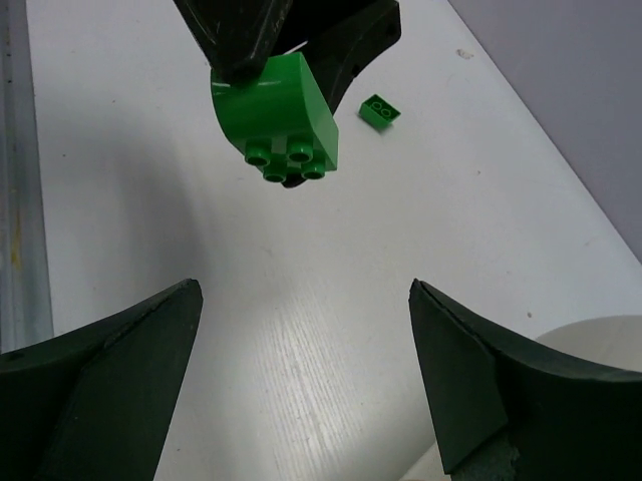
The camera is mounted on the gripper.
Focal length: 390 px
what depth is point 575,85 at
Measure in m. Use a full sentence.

Seen from the camera, point 575,85 lies at a depth of 0.568 meters.

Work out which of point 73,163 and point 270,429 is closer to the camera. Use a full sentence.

Depth-wise, of point 73,163 and point 270,429, the nearer is point 270,429.

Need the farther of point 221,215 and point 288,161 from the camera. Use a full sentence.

Comparing point 221,215 with point 288,161, the object at greater depth is point 221,215.

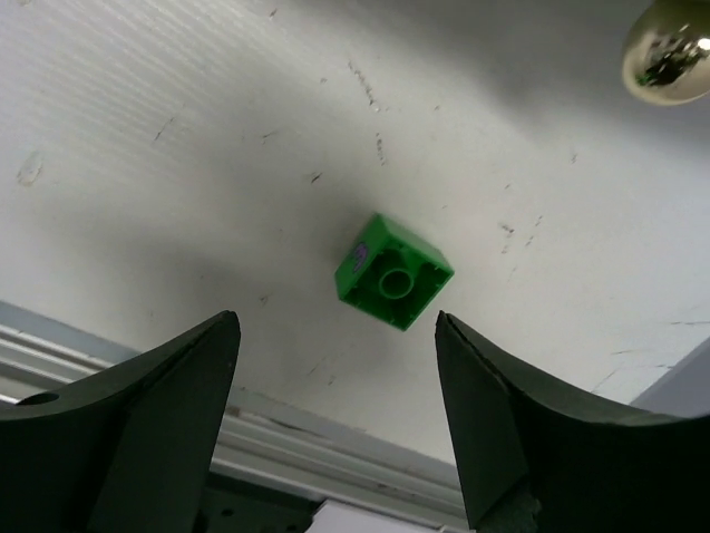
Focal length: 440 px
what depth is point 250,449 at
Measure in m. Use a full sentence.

Seen from the camera, point 250,449 lies at a depth of 0.237 meters.

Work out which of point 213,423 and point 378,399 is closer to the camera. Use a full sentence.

Depth-wise, of point 213,423 and point 378,399, the nearer is point 213,423.

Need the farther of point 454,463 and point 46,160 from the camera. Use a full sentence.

Comparing point 454,463 with point 46,160, the object at greater depth is point 454,463.

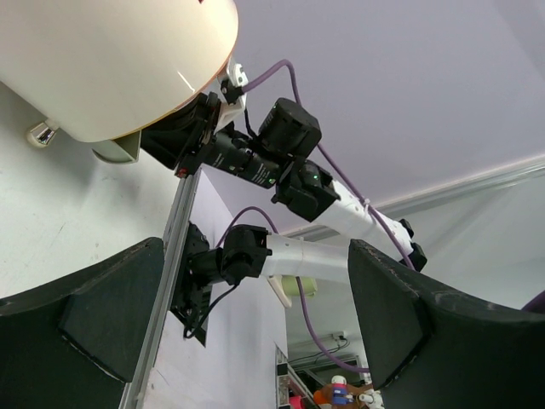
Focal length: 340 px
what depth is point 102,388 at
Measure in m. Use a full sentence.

Seen from the camera, point 102,388 lies at a depth of 0.095 meters.

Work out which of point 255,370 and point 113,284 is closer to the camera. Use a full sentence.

Depth-wise, of point 255,370 and point 113,284, the nearer is point 113,284.

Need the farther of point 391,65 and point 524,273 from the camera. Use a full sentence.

Comparing point 391,65 with point 524,273, the object at greater depth is point 524,273.

